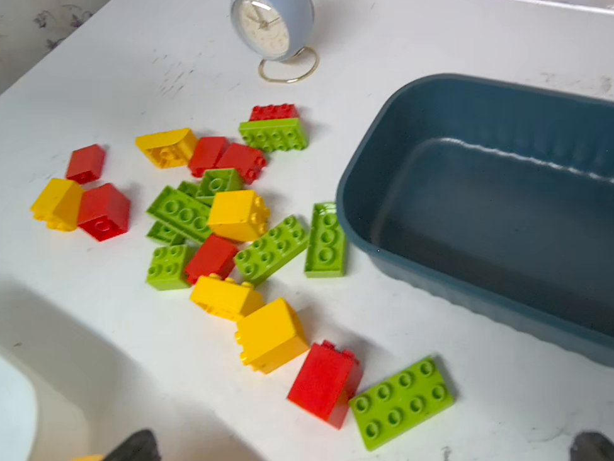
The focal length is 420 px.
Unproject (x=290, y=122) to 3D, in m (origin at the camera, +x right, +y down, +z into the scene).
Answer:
(-0.013, -0.099, 0.415)

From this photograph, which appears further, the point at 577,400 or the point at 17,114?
the point at 17,114

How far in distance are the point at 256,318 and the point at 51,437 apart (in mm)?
146

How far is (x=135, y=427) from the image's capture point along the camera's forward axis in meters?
0.346

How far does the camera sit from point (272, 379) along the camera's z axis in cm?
32.7

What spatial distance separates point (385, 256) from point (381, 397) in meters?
0.089

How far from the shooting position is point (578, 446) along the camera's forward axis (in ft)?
0.286

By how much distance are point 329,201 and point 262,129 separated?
4.15 inches

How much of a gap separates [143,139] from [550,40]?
43.6 cm

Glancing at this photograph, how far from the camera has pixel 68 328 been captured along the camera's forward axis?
0.418 meters

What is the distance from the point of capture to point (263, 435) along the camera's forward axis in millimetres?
309

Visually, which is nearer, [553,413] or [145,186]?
[553,413]

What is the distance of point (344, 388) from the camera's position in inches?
10.90

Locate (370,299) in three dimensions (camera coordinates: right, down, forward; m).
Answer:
(0.052, 0.050, 0.330)

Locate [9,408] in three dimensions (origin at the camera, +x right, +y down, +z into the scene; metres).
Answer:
(-0.240, 0.136, 0.391)

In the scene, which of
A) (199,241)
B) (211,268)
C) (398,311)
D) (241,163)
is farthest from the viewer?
(241,163)

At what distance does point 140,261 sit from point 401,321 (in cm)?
25.8

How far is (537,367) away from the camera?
0.875 feet

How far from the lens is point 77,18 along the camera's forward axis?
2.547 ft

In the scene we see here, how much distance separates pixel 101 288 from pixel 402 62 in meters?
0.371

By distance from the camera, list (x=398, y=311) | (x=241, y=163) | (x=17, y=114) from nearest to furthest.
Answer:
(x=398, y=311) → (x=241, y=163) → (x=17, y=114)

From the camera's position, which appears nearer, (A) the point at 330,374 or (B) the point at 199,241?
(A) the point at 330,374

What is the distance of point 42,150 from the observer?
0.577 m
